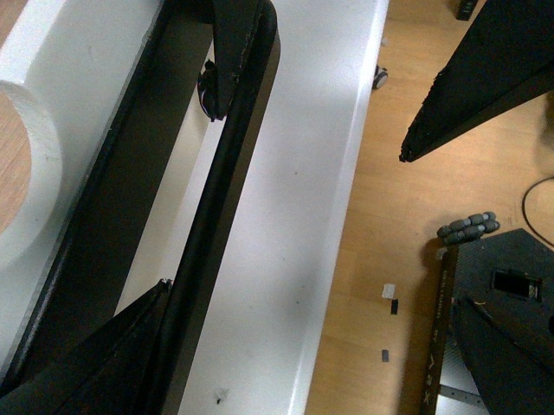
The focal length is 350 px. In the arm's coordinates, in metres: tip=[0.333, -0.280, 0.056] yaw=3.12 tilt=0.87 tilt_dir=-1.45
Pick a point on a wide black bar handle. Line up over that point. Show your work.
Wide black bar handle: at (216, 234)
Spot straight below the gripper: (320, 312)
Offset right in the picture ≈ -0.023 m
Offset up in the picture ≈ 0.013 m
Picture right, in the arm's axes = (cos(yaw), sin(yaw)) = (cos(3.12), sin(3.12)) = (-1.000, 0.022)
Picture up, in the arm's axes = (-sin(yaw), cos(yaw)) = (-0.022, -1.000)
Move = offset right * picture right + offset up * picture up = -0.023 * (-1.000, 0.022) + 0.013 * (-0.022, -1.000) = (0.023, -0.014) m
Target = tip + move = (0.333, -0.280) + (0.023, -0.014) = (0.356, -0.294) m
Length of the move = sqrt(0.023^2 + (-0.014)^2) = 0.027 m
Lined up before the move (within 0.02 m)? 0.027 >= 0.02, so no
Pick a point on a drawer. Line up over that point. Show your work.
Drawer: at (35, 96)
Spot straight below the gripper: (320, 312)
Offset right in the picture ≈ -0.055 m
Offset up in the picture ≈ 0.034 m
Picture right, in the arm's axes = (cos(yaw), sin(yaw)) = (cos(3.12), sin(3.12)) = (-1.000, 0.022)
Picture up, in the arm's axes = (-sin(yaw), cos(yaw)) = (-0.022, -1.000)
Move = offset right * picture right + offset up * picture up = -0.055 * (-1.000, 0.022) + 0.034 * (-0.022, -1.000) = (0.054, -0.035) m
Target = tip + move = (0.333, -0.280) + (0.054, -0.035) = (0.387, -0.315) m
Length of the move = sqrt(0.054^2 + (-0.035)^2) = 0.064 m
Lined up before the move (within 0.02 m)? 0.064 >= 0.02, so no
